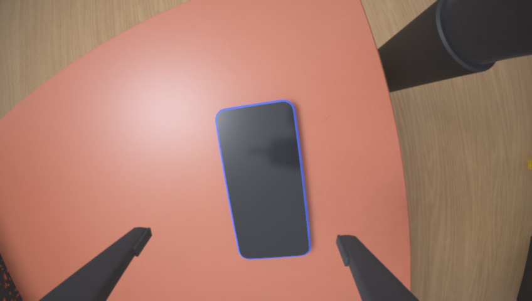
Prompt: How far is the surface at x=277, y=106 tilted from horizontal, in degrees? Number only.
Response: 0

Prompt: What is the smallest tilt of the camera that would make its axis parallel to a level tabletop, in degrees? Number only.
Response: 80

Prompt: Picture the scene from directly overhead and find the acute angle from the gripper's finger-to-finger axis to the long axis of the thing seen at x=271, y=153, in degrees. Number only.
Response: 81

